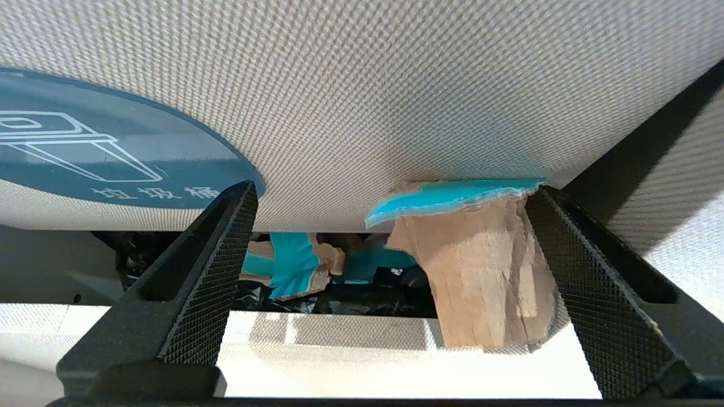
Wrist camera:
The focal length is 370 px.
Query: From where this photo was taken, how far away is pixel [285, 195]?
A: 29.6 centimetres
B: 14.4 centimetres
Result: B
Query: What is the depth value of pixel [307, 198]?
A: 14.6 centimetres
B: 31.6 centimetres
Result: A
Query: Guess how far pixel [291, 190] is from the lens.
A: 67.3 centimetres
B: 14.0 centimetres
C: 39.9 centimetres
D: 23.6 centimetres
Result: B
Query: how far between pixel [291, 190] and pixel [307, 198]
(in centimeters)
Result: 0.8 centimetres.
